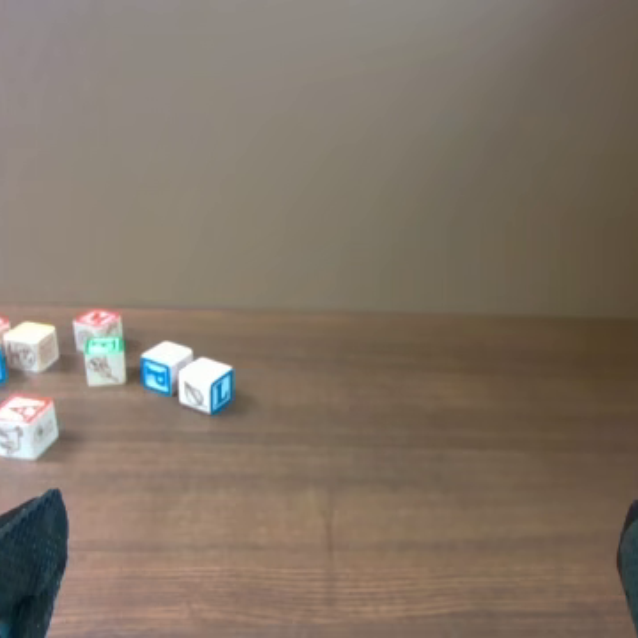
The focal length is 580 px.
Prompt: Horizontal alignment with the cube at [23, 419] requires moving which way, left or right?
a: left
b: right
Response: a

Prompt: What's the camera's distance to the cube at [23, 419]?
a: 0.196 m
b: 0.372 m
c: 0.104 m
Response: b

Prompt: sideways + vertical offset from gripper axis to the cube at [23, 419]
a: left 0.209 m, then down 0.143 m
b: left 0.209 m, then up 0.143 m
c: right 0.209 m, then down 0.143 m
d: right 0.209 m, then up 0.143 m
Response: a

